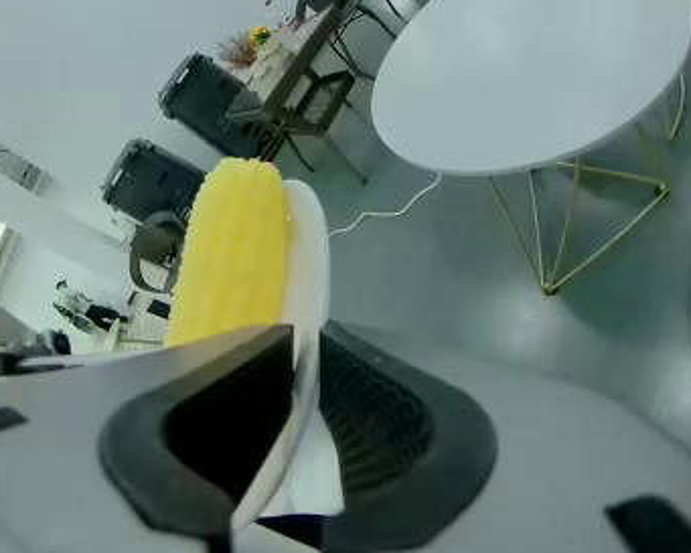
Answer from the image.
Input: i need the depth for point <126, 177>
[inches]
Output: 72.5 in.
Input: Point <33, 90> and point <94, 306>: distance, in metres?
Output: 3.598 m.
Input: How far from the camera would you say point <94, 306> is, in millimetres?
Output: 4163 mm.
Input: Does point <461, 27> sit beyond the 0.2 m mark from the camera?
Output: Yes.
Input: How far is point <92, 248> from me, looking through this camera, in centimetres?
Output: 183.0 cm.
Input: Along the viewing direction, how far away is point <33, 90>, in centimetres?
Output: 155.3 cm.
